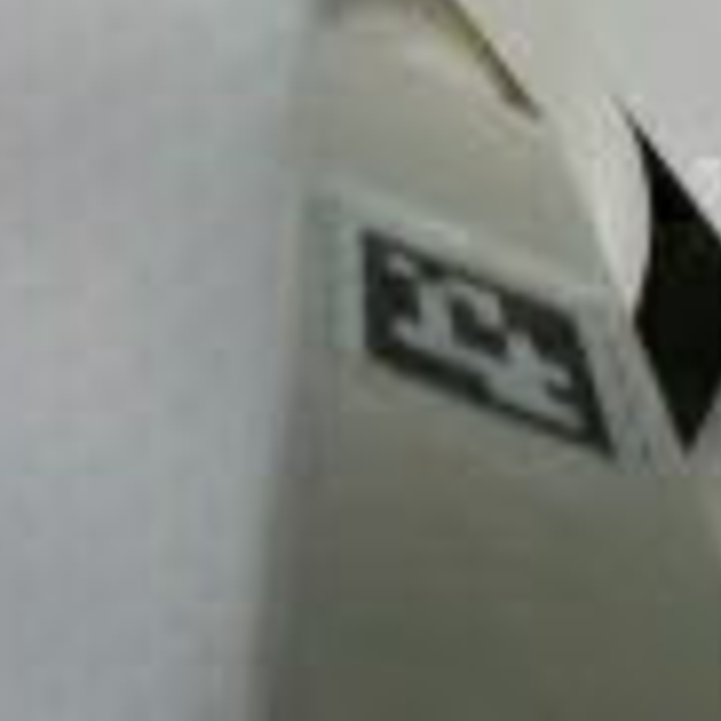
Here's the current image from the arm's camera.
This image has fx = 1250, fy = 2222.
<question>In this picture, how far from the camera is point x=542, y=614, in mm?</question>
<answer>76 millimetres</answer>
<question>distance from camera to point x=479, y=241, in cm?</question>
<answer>12.0 centimetres</answer>
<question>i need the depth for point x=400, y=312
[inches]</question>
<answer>4.0 inches</answer>
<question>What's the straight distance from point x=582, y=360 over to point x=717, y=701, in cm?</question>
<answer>3.4 centimetres</answer>
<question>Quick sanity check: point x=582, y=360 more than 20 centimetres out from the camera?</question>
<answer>nope</answer>
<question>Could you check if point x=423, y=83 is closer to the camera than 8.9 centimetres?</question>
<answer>nope</answer>
